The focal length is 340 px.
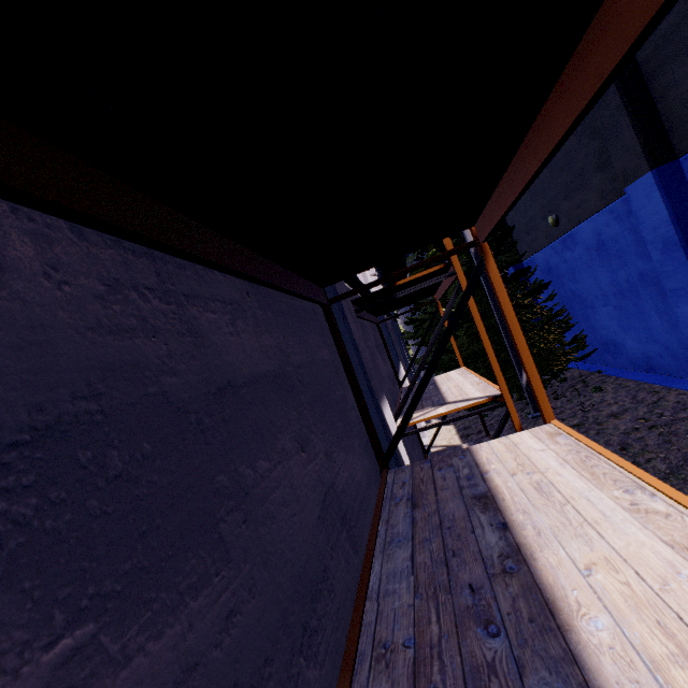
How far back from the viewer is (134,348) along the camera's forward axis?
3.83ft

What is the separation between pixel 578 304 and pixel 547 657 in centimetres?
1449

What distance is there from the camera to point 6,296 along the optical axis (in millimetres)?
842

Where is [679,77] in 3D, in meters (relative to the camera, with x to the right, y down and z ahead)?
(6.24, -4.94, 6.39)

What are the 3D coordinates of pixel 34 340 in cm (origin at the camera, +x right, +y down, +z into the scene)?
(-78, -1, 87)

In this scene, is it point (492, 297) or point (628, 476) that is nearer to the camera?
point (628, 476)

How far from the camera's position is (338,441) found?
292 cm

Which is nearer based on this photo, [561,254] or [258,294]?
[258,294]

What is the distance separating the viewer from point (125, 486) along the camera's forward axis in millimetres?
959

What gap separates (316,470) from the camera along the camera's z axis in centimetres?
227

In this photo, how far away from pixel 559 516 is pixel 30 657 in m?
2.38

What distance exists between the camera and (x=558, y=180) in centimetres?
1136

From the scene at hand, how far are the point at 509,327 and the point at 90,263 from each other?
11.8ft

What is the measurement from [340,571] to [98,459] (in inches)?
66.4

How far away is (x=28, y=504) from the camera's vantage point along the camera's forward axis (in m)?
0.74

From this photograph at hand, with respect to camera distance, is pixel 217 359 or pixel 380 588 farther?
pixel 380 588

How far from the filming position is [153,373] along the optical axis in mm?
1205

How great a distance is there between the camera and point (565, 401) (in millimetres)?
10688

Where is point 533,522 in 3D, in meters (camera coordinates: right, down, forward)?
(1.15, 1.08, 2.08)

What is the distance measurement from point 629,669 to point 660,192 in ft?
30.1

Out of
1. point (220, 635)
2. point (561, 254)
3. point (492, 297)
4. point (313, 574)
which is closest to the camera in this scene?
point (220, 635)

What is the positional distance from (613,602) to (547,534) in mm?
523

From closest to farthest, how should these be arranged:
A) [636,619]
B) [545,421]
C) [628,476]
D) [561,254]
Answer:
[636,619], [628,476], [545,421], [561,254]
